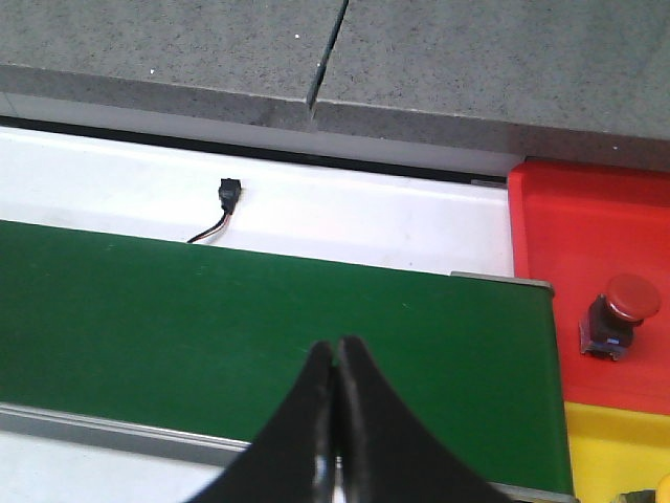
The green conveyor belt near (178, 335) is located 29.2 centimeters from the end effector's fingertips.
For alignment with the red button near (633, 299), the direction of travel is right.
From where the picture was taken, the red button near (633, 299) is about 38.3 centimeters away.
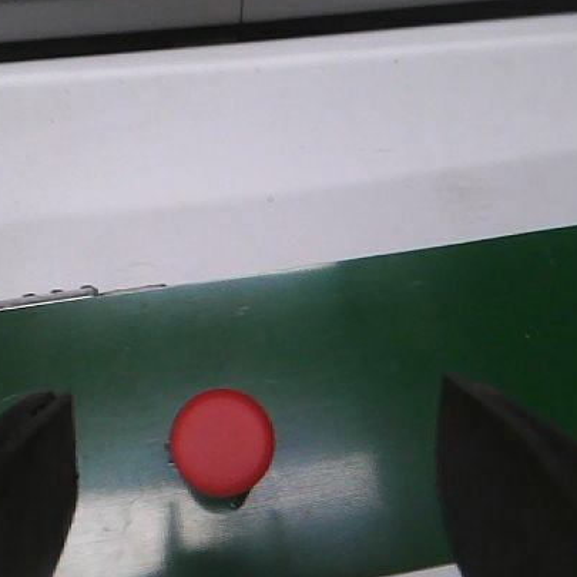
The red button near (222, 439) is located 15.2 centimeters from the end effector's fingertips.
